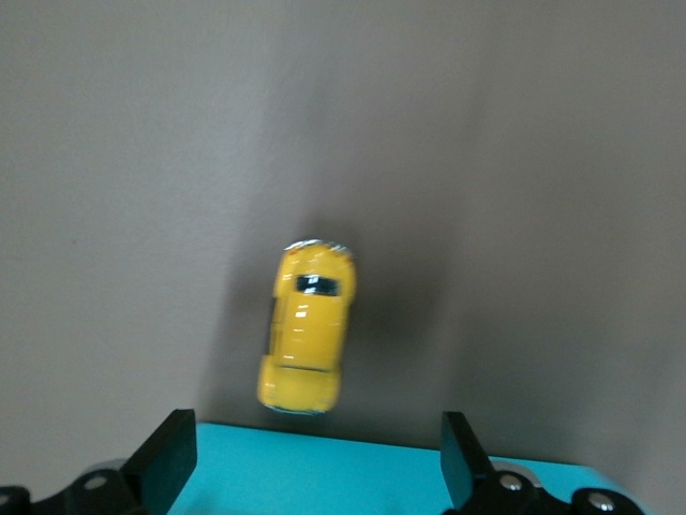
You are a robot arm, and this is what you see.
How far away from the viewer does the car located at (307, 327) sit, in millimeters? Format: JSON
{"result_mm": 228}
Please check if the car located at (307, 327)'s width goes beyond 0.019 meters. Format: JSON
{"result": true}
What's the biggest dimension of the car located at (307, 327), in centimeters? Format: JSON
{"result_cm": 10.1}
